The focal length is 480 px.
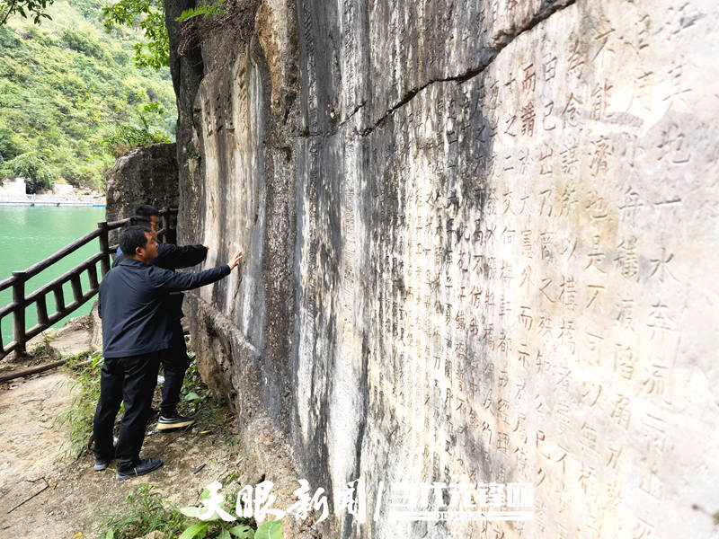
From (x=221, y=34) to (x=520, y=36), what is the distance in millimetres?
3606

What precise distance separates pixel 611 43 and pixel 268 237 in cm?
247

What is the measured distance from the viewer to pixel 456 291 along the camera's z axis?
3.91 feet

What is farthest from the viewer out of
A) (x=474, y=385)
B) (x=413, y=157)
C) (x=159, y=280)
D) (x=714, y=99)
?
(x=159, y=280)

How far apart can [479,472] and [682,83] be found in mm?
885

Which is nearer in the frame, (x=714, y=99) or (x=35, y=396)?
(x=714, y=99)

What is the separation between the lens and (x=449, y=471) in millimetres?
1254

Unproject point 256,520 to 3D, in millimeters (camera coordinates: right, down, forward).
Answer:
(-577, 1408, 2686)

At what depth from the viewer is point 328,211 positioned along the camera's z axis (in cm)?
214

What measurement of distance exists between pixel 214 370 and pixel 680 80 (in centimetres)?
433

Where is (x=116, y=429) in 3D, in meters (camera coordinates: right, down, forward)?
(-2.01, 1.32, 3.95)

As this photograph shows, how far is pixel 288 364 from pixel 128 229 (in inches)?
60.3

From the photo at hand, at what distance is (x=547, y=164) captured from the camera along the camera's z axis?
87cm

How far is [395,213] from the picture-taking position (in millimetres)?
1514

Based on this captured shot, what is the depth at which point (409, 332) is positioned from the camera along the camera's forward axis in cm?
145

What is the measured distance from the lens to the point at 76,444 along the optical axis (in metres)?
3.77

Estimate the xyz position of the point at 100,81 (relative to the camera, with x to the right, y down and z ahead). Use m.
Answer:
(-23.96, -17.40, 44.28)

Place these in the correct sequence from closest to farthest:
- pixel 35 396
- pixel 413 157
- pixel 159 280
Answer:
pixel 413 157 → pixel 159 280 → pixel 35 396

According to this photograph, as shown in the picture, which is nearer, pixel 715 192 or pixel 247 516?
pixel 715 192

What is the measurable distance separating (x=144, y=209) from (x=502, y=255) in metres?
3.67

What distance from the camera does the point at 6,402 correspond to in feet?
16.0

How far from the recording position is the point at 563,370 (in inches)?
33.5
